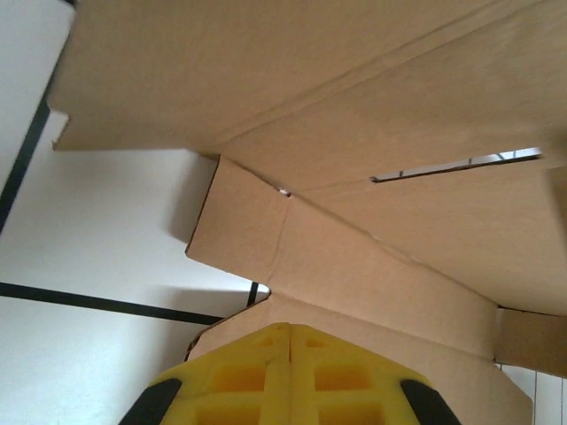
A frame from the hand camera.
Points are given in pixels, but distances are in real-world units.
> The spot at (238, 270) to the spot at (371, 289), how far? Roughly is fine. Write numbers in words.
ninety-seven millimetres
> Please compare the spot at (318, 320) and the spot at (433, 374) and say which is nearer to the camera.
the spot at (318, 320)
> Find out if the spot at (238, 270) is farther than 200 millimetres from the camera
no
> how far away is the spot at (273, 213) from the camera in this shot
Roughly is fine. Write numbers in words.
one hundred seventy-three millimetres
> The spot at (233, 390) and the spot at (43, 31): distance? Roughly is fine. Write numbers in words.
one hundred twenty-nine millimetres
> Give me the depth of the spot at (233, 390). Roughly is fine. Write numbers in words.
seventy-three millimetres
> Give me the range from the camera to the spot at (43, 31). Roughly is fine. Write numbers in words.
one hundred eighteen millimetres
